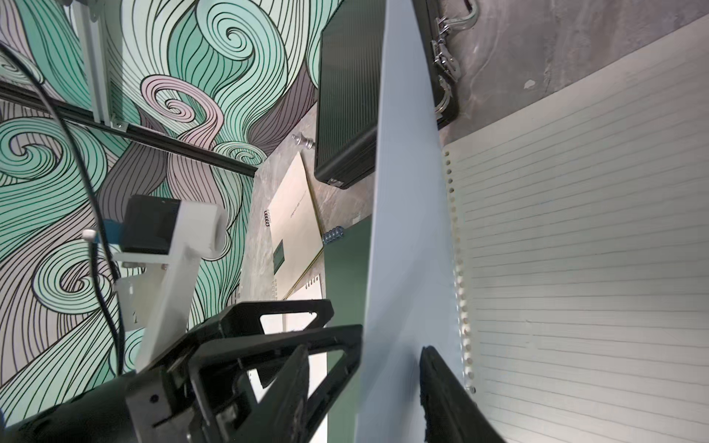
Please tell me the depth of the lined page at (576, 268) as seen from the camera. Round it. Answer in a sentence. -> From the lens, the lined page at (576, 268) is about 0.17 m away.
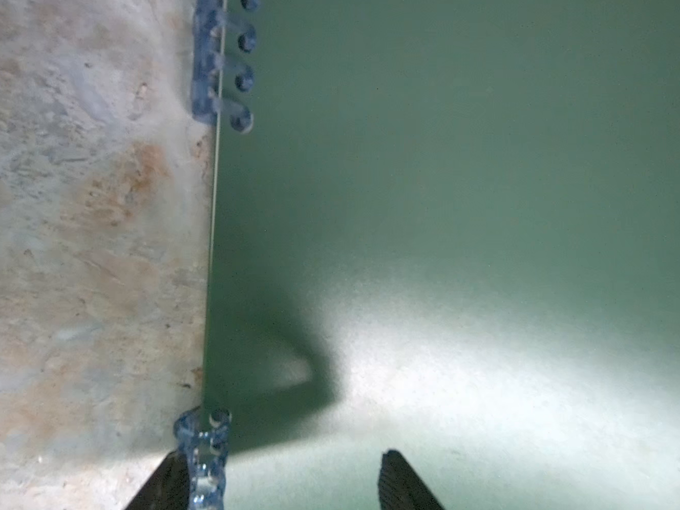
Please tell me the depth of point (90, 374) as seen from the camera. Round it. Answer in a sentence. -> From the lens, point (90, 374) is about 0.10 m away.
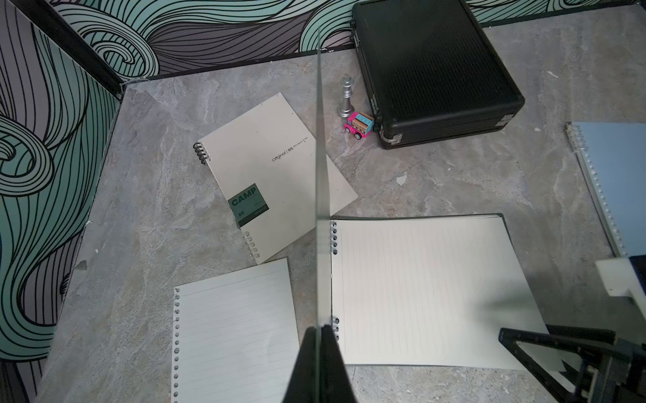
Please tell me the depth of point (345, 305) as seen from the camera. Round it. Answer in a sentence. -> From the lens, point (345, 305) is about 0.31 m away.
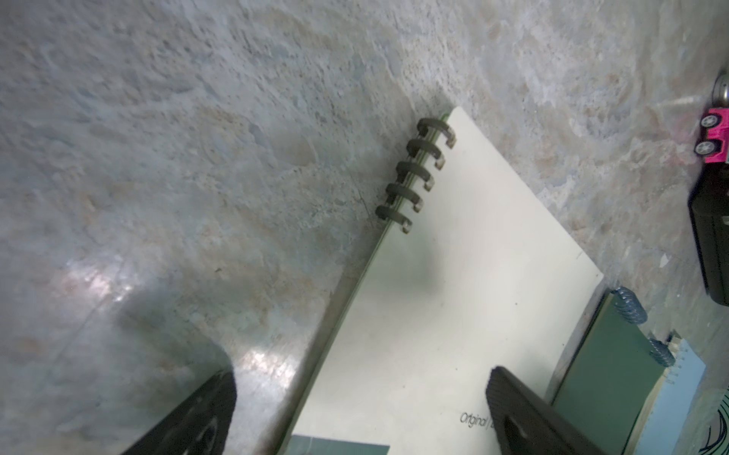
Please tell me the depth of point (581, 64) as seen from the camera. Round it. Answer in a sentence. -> From the lens, point (581, 64) is about 0.16 m away.
